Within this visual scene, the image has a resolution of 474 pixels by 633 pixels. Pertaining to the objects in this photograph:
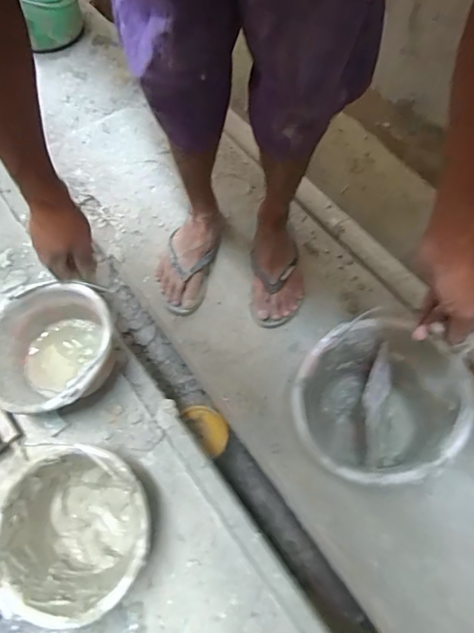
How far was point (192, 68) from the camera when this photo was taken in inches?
21.26

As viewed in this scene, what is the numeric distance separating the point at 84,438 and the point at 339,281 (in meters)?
0.597

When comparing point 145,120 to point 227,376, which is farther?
point 145,120

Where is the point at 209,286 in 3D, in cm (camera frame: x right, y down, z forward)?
(-5.5, -6.0, 86.5)

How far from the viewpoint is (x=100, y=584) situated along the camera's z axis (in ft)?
2.279

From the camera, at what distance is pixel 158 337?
2811 millimetres

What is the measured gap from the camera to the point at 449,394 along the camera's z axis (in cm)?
65.0

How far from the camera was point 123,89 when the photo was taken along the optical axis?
3.516ft

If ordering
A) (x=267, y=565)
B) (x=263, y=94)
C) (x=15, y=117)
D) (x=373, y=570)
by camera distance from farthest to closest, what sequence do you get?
(x=267, y=565), (x=373, y=570), (x=263, y=94), (x=15, y=117)

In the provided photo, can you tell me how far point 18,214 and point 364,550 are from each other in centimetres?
104.4

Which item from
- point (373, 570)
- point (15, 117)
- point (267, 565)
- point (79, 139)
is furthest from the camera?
point (79, 139)

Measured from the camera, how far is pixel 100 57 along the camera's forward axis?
1117 mm

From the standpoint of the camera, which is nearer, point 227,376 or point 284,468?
point 284,468

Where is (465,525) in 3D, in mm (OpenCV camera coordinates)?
(372, 340, 732)

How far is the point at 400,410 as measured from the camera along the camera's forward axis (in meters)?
0.749

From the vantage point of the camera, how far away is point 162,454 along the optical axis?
85.6 cm

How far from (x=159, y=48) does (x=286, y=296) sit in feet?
1.549

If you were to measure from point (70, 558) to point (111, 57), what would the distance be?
1171mm

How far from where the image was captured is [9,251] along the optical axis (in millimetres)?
1010

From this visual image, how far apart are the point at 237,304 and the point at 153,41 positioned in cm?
47.9

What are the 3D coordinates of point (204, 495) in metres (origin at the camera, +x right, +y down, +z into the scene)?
(-0.062, 0.336, 0.838)

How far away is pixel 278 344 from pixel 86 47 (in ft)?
3.136

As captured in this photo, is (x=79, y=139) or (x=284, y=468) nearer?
(x=284, y=468)
